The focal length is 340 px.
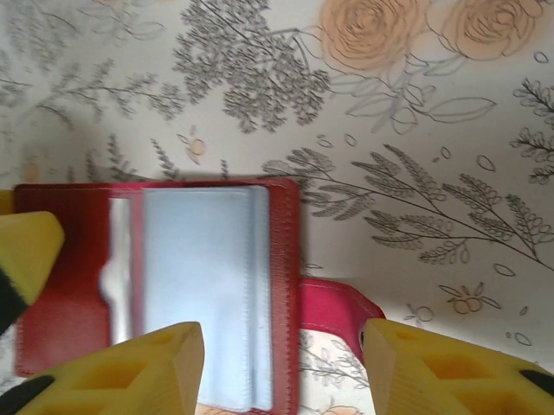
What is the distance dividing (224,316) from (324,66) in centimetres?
11.7

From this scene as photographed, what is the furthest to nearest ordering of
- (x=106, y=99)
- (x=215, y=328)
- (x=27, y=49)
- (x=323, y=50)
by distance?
(x=27, y=49)
(x=106, y=99)
(x=215, y=328)
(x=323, y=50)

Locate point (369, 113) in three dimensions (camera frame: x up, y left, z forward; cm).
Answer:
(3.6, -3.4, 13.0)

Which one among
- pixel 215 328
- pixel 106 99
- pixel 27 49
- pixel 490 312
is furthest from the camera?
pixel 27 49

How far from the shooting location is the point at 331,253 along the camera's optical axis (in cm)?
13.7

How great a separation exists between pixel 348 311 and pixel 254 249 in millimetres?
47

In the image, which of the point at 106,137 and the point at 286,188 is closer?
the point at 286,188

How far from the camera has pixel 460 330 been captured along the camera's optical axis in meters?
0.12

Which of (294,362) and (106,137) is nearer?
(294,362)

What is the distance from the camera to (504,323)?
0.374 ft

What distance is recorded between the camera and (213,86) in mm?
156

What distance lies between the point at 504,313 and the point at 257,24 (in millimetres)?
148

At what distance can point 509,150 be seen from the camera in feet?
0.37

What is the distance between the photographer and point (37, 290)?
13.8cm

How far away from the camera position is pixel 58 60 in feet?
0.65

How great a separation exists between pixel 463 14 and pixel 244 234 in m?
0.12

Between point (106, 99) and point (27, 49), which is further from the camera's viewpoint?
point (27, 49)

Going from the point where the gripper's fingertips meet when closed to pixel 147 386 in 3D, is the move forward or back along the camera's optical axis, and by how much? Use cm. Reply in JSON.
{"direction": "back", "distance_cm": 3.3}

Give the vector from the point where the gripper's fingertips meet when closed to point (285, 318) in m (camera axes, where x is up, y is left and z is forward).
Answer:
(-0.011, -0.001, 0.049)

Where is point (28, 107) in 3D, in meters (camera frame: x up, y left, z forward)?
(0.062, 0.157, 0.209)

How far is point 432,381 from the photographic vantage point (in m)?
0.06

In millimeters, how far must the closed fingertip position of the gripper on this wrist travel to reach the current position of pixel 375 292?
52

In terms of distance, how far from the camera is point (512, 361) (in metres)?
0.07

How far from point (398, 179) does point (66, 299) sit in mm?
176

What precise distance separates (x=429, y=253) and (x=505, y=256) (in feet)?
0.08

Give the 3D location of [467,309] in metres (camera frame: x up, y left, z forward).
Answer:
(-0.036, -0.067, 0.118)

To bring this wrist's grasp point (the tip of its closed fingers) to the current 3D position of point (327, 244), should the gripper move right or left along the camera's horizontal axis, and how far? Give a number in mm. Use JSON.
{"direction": "right", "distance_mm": 18}
